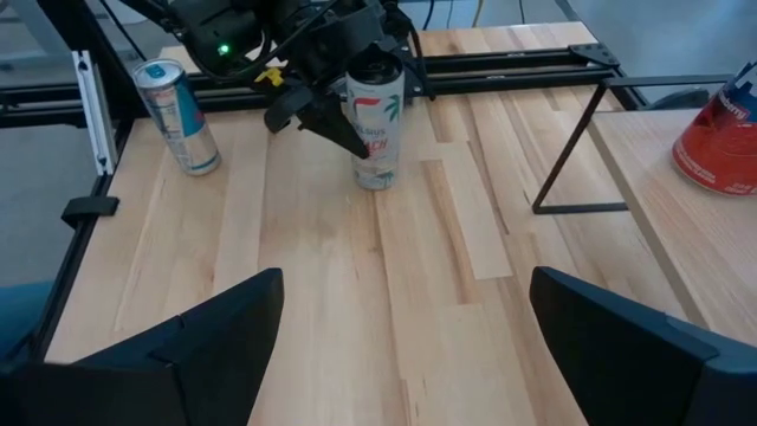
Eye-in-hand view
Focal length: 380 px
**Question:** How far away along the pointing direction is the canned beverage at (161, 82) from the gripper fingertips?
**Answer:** Approx. 12.4 in.

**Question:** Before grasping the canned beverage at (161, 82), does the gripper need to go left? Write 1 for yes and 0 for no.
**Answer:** 1

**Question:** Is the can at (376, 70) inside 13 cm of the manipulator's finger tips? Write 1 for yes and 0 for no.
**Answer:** 0

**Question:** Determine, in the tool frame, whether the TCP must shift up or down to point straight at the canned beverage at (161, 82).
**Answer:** Up.

